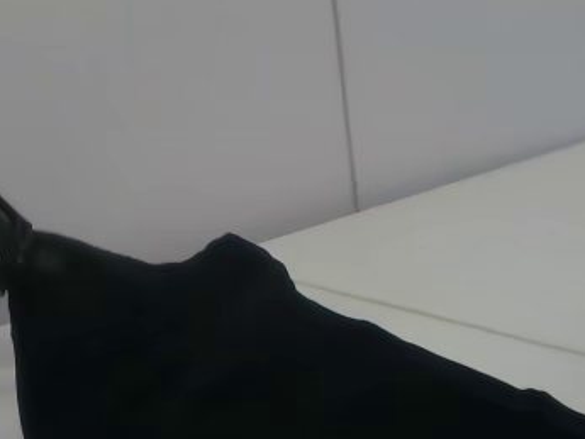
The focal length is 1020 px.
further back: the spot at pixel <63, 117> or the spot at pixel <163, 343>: The spot at pixel <63, 117>.
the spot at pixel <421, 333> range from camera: 607 mm.
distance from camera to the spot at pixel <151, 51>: 838 mm.
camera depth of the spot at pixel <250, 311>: 618 mm.
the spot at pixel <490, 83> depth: 1031 mm.
